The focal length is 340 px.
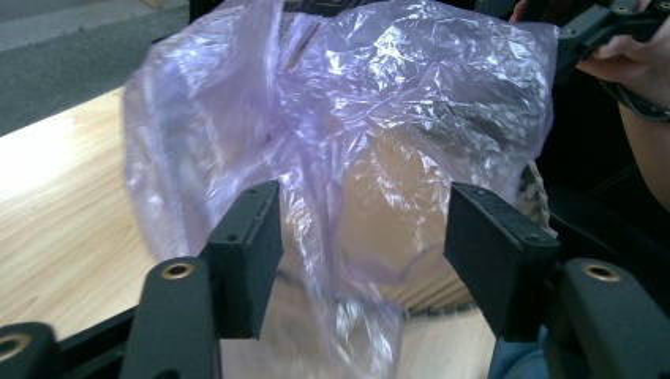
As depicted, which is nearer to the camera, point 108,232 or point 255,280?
point 255,280

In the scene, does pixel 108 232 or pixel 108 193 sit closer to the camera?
pixel 108 232

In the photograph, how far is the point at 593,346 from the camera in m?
0.05

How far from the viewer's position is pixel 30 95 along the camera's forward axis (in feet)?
3.97

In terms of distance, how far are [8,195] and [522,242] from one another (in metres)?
0.47

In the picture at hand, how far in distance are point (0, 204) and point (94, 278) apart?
12.7cm

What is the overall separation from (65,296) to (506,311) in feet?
1.22

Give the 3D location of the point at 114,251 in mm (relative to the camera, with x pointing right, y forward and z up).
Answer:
(-223, 344, -63)

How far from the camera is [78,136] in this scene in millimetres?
413

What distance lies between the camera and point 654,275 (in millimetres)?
450

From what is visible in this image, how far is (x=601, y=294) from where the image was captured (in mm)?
58

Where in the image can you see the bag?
(356,119)

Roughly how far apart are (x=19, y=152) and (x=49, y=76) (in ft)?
4.01

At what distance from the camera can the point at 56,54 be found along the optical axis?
1.36 metres

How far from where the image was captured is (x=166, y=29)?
5.483ft

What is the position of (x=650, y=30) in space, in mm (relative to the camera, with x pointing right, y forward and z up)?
(188, 204, 95)

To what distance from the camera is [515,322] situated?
7.5cm

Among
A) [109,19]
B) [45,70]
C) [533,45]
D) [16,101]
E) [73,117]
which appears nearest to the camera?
[533,45]
